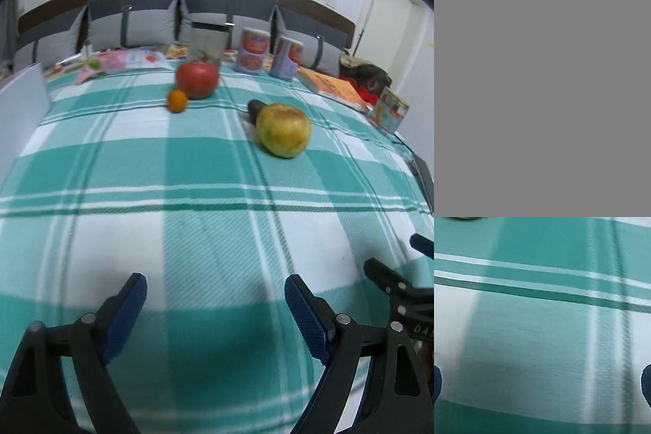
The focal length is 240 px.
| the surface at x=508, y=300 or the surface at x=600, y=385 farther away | The surface at x=508, y=300. |
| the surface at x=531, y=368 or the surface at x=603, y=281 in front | The surface at x=531, y=368. |
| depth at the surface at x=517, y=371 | 0.132 m. |
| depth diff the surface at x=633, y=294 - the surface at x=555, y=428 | 0.044 m. |
